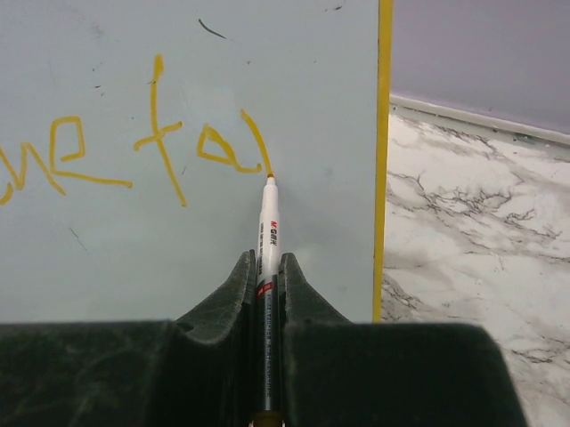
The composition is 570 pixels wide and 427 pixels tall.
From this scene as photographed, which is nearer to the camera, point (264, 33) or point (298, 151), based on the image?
point (264, 33)

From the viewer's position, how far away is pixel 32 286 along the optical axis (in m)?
0.240

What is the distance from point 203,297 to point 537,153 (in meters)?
0.391

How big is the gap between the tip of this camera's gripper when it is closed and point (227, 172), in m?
0.066

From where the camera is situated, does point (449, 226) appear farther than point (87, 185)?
Yes

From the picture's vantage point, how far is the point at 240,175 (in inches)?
7.52

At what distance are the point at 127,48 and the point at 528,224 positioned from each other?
377 millimetres

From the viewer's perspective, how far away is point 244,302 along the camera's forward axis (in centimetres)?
9.0

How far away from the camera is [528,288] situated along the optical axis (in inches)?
12.41

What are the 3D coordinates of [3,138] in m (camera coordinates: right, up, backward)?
(-0.151, 0.041, -0.183)

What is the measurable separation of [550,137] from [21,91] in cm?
49.1

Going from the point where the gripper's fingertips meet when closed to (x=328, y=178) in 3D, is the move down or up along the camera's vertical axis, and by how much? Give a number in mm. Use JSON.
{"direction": "up", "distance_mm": 40}

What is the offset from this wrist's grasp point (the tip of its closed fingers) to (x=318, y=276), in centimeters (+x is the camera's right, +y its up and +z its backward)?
(2.6, -2.0, -8.4)

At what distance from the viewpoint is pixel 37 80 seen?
166mm

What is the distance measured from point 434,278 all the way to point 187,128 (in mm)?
264

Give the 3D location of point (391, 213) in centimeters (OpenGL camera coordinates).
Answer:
(10.9, 0.3, -36.9)

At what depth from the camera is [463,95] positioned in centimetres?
42.7

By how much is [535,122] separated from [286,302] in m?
0.456

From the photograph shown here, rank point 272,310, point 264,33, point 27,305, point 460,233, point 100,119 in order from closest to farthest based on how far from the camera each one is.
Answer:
1. point 272,310
2. point 264,33
3. point 100,119
4. point 27,305
5. point 460,233

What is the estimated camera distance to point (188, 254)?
227 mm

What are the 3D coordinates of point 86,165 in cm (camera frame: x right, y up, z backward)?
(-11.1, 2.8, -19.2)

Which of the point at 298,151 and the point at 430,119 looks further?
the point at 430,119

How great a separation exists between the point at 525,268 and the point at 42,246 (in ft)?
1.300

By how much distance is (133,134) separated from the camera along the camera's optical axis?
18.1 cm

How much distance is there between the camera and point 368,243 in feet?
0.699

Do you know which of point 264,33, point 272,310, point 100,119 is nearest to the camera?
point 272,310

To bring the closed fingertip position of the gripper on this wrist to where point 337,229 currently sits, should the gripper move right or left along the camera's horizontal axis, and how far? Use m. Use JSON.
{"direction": "right", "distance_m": 0.035}
